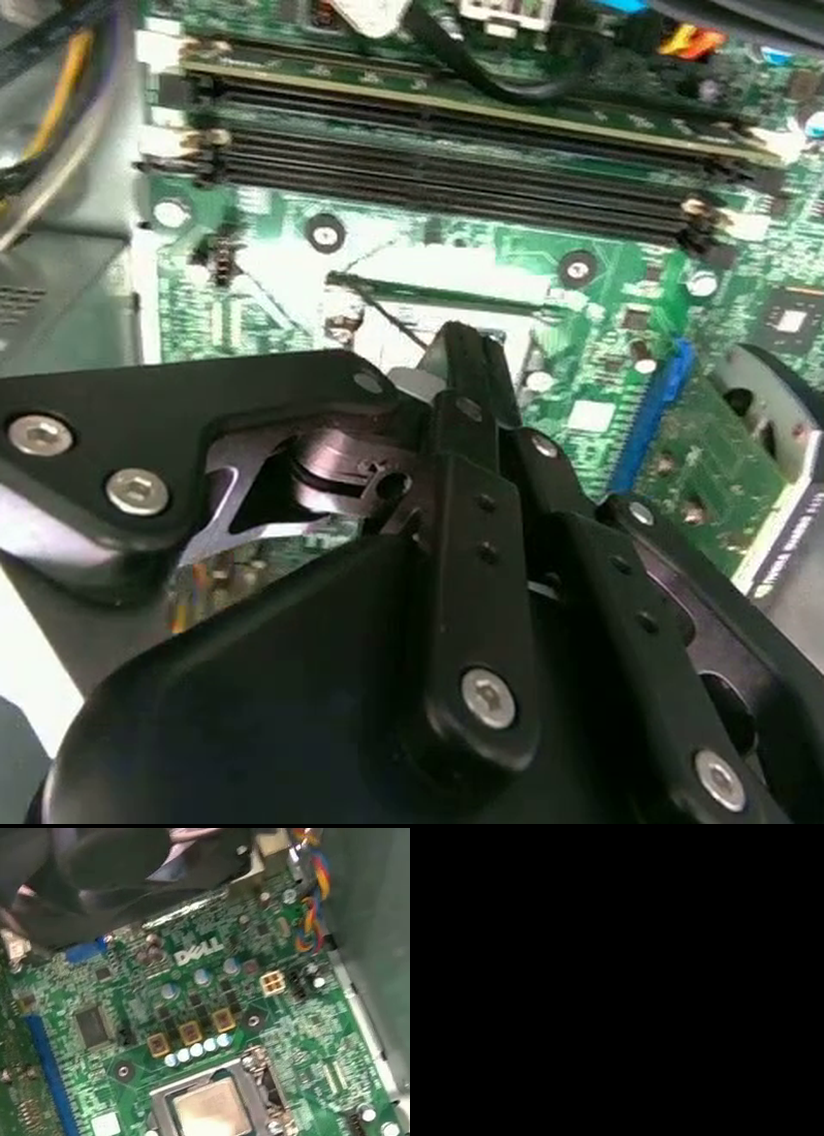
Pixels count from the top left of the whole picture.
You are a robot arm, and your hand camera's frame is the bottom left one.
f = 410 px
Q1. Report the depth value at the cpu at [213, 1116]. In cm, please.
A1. 20.6

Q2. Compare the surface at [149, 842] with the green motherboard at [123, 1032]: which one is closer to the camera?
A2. surface at [149, 842]

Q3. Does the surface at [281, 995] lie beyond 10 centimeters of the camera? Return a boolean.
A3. True

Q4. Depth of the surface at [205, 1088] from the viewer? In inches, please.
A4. 8.2

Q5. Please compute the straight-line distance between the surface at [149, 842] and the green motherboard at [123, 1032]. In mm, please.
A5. 120

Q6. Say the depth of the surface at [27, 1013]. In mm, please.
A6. 217

